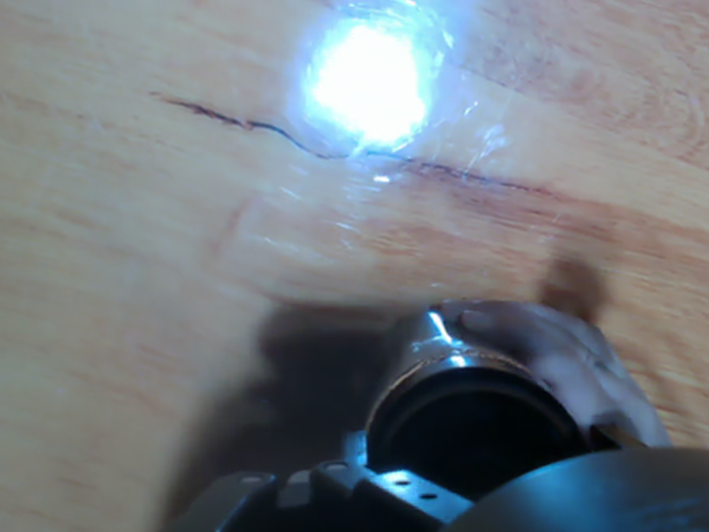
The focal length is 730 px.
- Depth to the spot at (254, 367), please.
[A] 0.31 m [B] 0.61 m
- A
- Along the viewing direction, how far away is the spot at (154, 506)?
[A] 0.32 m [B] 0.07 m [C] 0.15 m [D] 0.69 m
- A
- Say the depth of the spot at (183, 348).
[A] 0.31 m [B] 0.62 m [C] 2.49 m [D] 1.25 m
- A
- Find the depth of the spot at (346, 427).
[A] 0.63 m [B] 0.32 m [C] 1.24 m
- B
